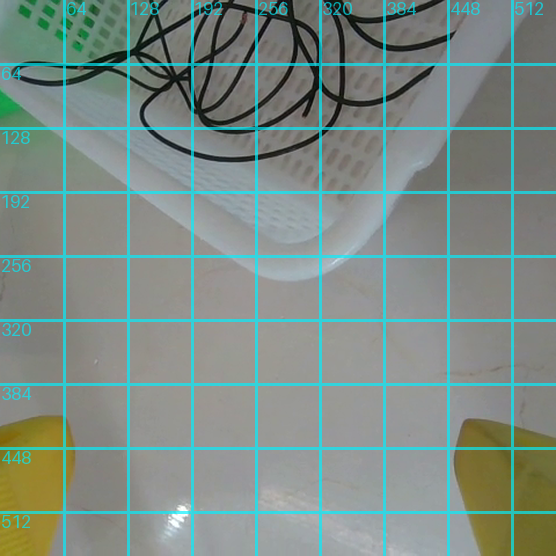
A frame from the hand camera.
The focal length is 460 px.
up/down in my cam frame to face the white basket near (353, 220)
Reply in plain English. Up, in the camera frame.
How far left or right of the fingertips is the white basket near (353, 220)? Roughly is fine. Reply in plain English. Estimate: 3 cm to the right.
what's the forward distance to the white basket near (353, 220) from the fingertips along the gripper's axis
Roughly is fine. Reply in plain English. Close to 8 cm.
